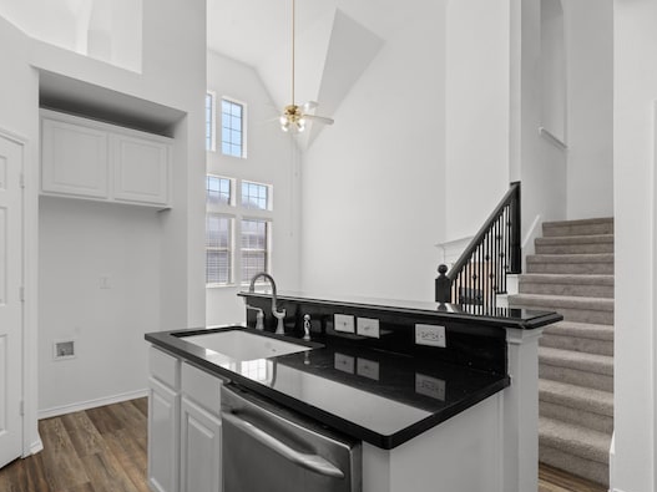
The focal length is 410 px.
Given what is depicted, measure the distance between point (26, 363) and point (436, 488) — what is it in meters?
2.98

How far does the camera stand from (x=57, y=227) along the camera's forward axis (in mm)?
3560

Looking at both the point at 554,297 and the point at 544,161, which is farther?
the point at 544,161

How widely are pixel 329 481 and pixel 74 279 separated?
11.4 ft

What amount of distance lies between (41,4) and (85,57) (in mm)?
2818

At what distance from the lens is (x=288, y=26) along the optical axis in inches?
264

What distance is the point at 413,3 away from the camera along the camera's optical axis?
5965 mm

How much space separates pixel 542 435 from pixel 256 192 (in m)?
6.21

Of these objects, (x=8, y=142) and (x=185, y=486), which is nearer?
(x=185, y=486)

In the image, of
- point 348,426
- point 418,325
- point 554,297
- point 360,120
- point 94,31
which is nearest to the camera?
point 348,426

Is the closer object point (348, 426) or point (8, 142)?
point (348, 426)

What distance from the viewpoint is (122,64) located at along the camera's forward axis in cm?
365

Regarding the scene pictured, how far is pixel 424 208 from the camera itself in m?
6.06

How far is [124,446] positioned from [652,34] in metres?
4.20

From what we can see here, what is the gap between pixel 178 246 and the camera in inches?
153

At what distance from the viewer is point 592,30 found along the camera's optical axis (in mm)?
5379

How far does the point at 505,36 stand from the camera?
458cm

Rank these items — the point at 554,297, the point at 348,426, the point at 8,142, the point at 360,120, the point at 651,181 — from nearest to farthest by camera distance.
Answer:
the point at 348,426 < the point at 651,181 < the point at 8,142 < the point at 554,297 < the point at 360,120

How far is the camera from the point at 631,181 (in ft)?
7.60

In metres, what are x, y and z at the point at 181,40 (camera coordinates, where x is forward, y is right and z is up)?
(3.78, -1.38, 1.93)

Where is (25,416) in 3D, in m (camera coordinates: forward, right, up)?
(2.82, -2.15, -1.21)

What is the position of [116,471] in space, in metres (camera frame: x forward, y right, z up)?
(2.61, -1.38, -1.47)

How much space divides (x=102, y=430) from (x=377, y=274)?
4567mm
